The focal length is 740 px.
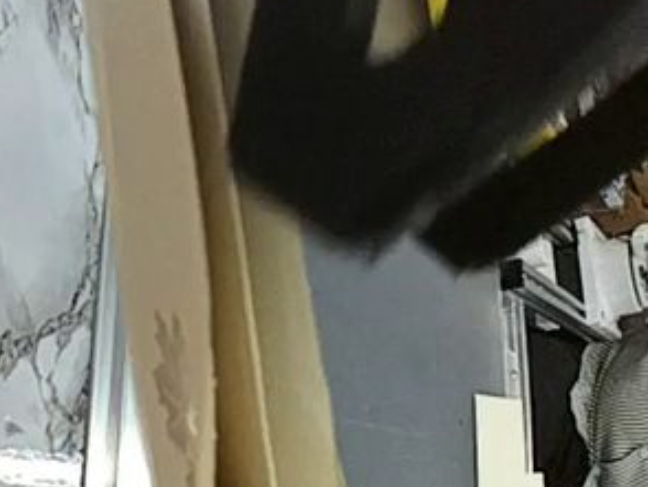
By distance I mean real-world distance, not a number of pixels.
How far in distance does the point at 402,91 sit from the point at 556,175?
5.2 cm

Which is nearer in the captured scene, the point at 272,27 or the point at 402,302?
the point at 272,27

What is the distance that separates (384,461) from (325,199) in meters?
0.453

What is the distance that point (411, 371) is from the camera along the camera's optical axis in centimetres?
54.2

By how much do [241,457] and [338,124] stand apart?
44 mm

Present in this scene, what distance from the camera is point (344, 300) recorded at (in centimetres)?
48.2

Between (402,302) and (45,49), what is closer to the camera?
(45,49)

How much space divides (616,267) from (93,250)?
2.758 ft

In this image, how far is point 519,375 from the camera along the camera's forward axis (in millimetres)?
745

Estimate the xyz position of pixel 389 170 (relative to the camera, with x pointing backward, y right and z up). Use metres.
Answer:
(-0.062, 0.005, 0.006)

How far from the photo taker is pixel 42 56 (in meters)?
0.302

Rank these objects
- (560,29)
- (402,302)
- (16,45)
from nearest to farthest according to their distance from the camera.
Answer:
(560,29) < (16,45) < (402,302)

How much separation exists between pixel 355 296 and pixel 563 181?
1.291 ft

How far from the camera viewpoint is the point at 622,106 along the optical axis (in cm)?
10.2

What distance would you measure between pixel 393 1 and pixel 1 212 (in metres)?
0.476

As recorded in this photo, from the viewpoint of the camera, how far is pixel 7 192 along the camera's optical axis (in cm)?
27.5

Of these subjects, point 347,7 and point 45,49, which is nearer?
point 347,7

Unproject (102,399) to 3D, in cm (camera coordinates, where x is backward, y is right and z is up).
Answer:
(-30.2, -9.2, -6.8)

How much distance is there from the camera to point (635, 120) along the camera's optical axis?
0.332ft

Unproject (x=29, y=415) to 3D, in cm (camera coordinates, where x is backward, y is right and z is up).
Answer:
(-26.5, -11.0, -6.8)

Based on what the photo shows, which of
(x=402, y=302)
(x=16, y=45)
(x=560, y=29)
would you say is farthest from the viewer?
(x=402, y=302)

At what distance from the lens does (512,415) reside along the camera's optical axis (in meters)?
0.697

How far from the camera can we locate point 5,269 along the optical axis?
268 mm
